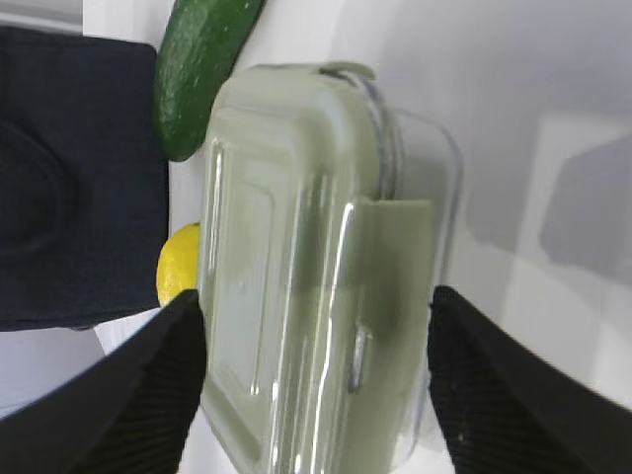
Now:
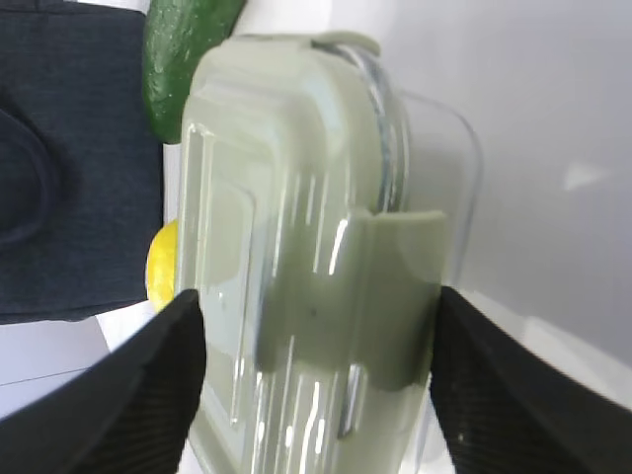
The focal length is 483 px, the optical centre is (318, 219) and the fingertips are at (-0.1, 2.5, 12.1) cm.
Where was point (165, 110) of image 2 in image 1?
[174, 130]
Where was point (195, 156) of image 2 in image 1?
[217, 165]
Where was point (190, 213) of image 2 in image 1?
[212, 214]
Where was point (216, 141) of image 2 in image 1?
[237, 151]
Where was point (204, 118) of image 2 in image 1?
[226, 132]
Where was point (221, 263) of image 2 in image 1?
[242, 253]
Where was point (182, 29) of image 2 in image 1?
[192, 59]
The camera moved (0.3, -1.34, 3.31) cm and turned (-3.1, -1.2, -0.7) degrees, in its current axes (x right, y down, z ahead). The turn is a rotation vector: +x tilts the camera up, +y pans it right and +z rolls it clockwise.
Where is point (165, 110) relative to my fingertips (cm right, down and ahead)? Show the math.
In image 1: (174, 130)
Lens distortion: small
Without the rotation = (174, 130) rotated by (3.1, 1.2, 0.7) degrees = (185, 102)
Parallax in x = 185 − 165 = 20 px
Pixels from centre = 185 − 318 = -133 px
Depth = (focal length × move right − pixels from centre × move ahead) ÷ parallax = (483 × 0.3 − (-133) × 3.31) ÷ 20 = (144.9 − (-440.23)) ÷ 20 = 585.13 ÷ 20 = 29.3 cm
Right of the camera = (x − centre x) × depth ÷ focal length = (165 − 318) × 29.3 ÷ 483 = -9.3 cm
Down from the camera = (y − centre y) × depth ÷ focal length = (110 − 219) × 29.3 ÷ 483 = -6.6 cm
From the fingertips = (right, down, depth) − fingertips = (-9.3, -6.6, 29.3) − (-0.1, 2.5, 12.1) = (-9.2, -9.1, 17.2) cm
Between the fingers? no
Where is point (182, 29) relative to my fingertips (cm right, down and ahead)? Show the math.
In image 1: (192, 59)
Lens distortion: small
Without the rotation = (192, 59) rotated by (3.1, 1.2, 0.7) degrees = (203, 29)
Parallax in x = 203 − 182 = 21 px
Pixels from centre = 203 − 318 = -115 px
Depth = (focal length × move right − pixels from centre × move ahead) ÷ parallax = (483 × 0.3 − (-115) × 3.31) ÷ 21 = (144.9 − (-380.65)) ÷ 21 = 525.55 ÷ 21 = 25.0 cm
Right of the camera = (x − centre x) × depth ÷ focal length = (182 − 318) × 25.0 ÷ 483 = -7.0 cm
Down from the camera = (y − centre y) × depth ÷ focal length = (29 − 219) × 25.0 ÷ 483 = -9.8 cm
From the fingertips = (right, down, depth) − fingertips = (-7.0, -9.8, 25.0) − (-0.1, 2.5, 12.1) = (-6.9, -12.3, 12.9) cm
Between the fingers? no
